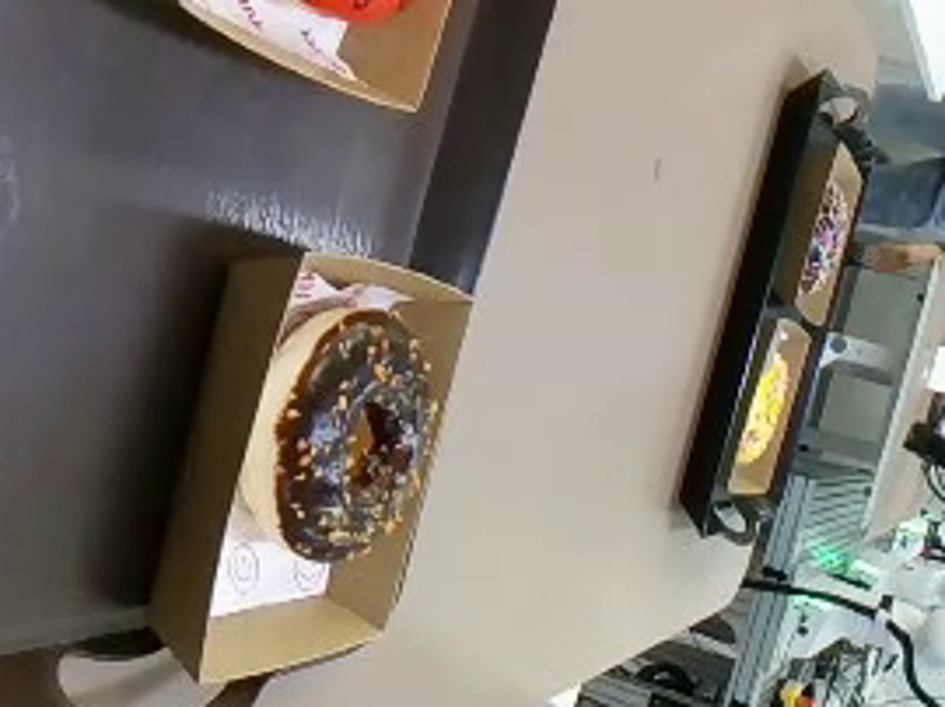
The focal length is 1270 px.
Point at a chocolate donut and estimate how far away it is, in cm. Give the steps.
Position in the image: (348, 407)
Endpoints: (311, 558), (372, 314)
Size in the image = sqrt((372 - 311)^2 + (558 - 314)^2) = 252 px
Real size: about 8.9 cm
Distance = focal length * real size / size in the image = 1270 * 8.9 / 252 = 44.9 cm
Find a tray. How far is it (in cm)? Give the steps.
Position in the image: (729, 502)
Endpoints: (721, 534), (839, 84)
Size in the image = sqrt((839 - 721)^2 + (534 - 84)^2) = 465 px
Real size: about 40.8 cm
Distance = focal length * real size / size in the image = 1270 * 40.8 / 465 = 111.4 cm
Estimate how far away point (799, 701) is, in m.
2.905
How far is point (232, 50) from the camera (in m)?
0.367
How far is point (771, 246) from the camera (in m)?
0.952
